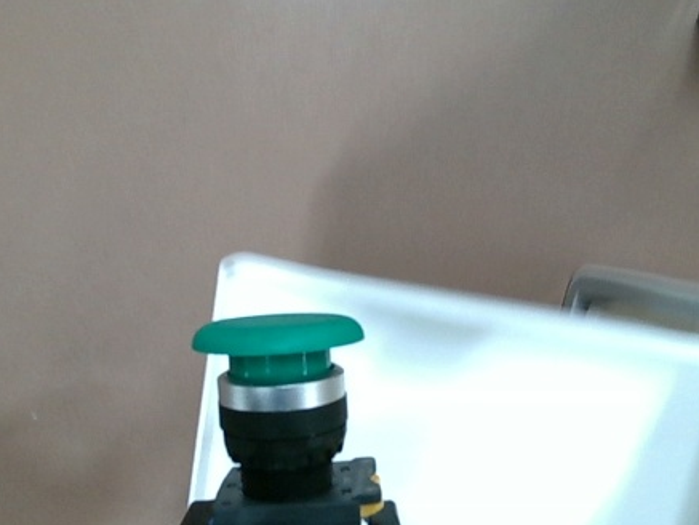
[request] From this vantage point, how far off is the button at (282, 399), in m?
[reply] 0.127 meters.
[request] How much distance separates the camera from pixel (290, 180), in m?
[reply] 0.313 meters.
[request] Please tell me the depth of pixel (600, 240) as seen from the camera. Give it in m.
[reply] 0.324 meters.
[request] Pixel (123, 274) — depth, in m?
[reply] 0.313 meters.
